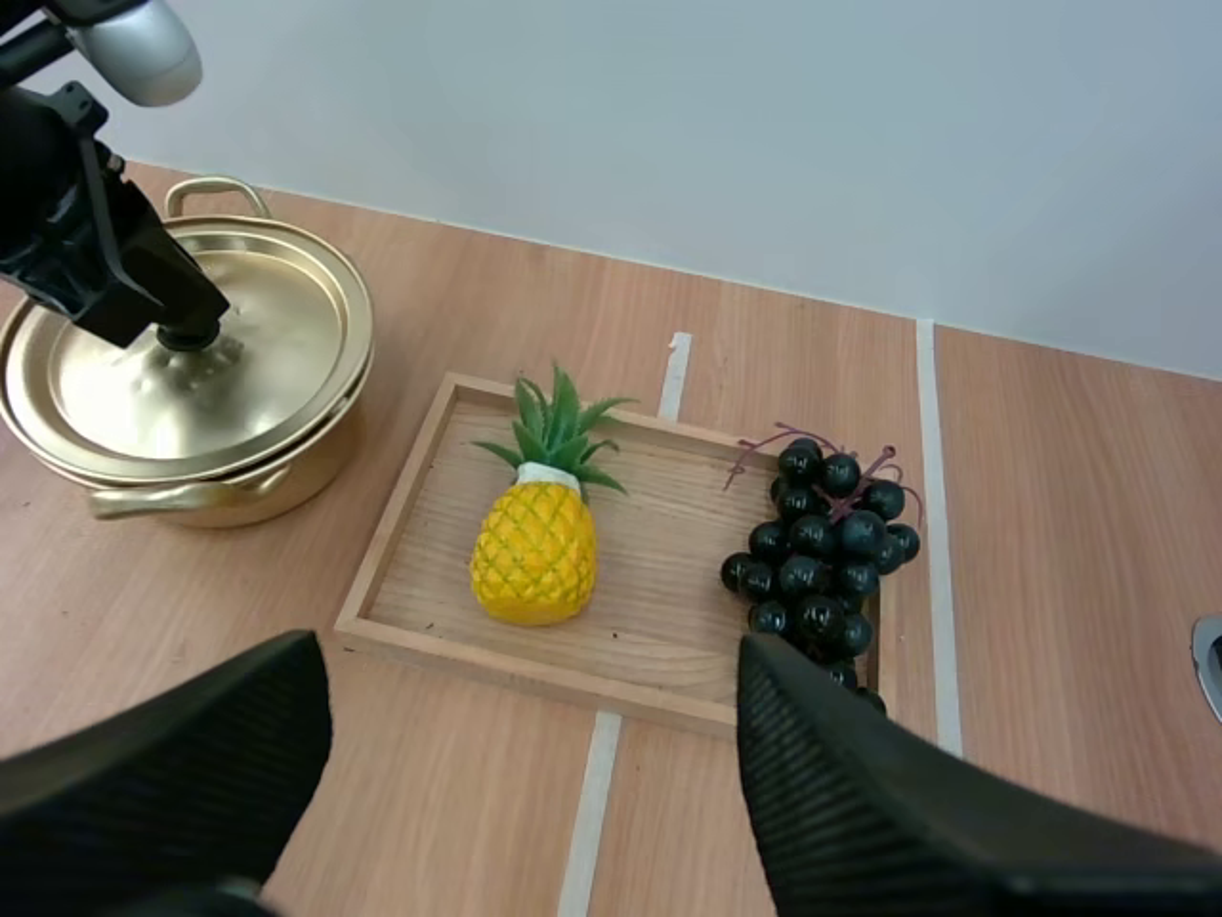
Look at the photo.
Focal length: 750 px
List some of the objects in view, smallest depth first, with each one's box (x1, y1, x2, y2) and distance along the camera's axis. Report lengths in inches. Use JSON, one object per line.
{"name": "yellow toy pineapple", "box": [470, 367, 632, 625], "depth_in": 12.7}
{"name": "black grape bunch", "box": [720, 424, 924, 713], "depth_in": 13.2}
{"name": "gold pot lid", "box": [0, 180, 372, 483], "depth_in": 14.5}
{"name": "wooden tray", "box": [336, 374, 775, 736], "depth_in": 14.6}

